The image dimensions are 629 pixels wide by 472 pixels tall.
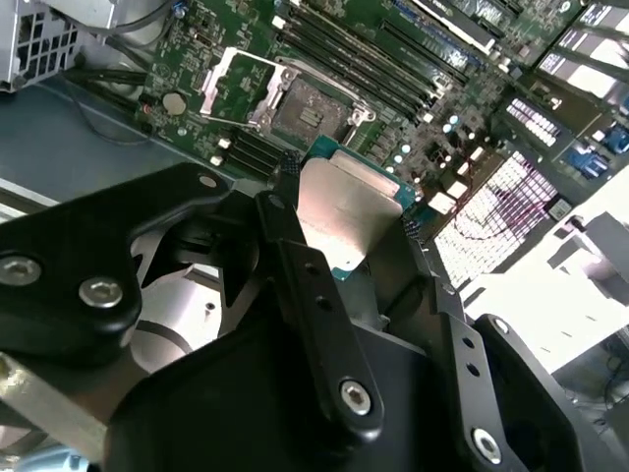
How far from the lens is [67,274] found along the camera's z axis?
6.3 cm

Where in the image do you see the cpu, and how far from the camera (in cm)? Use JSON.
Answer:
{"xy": [349, 210], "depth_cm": 14.7}

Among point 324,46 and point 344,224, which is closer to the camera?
point 344,224

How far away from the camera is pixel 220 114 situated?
14.16 inches

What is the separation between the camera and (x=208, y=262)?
0.10 m

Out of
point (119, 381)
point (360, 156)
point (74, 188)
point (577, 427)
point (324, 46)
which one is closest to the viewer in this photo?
point (119, 381)

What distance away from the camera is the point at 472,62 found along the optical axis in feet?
1.08

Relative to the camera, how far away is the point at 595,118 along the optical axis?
24.8cm

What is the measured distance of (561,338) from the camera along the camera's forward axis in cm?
56.3

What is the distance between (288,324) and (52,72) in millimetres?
354

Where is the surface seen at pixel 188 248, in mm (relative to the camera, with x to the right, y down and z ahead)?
(-32, 4, 102)

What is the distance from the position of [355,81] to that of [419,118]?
0.07m

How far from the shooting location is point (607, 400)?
2.05 m

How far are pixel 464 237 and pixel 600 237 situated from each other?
0.15 meters

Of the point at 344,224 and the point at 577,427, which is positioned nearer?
the point at 577,427

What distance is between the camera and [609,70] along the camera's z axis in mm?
255

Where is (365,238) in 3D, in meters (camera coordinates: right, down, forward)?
(0.021, 0.002, 0.154)

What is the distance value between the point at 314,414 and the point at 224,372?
0.02m
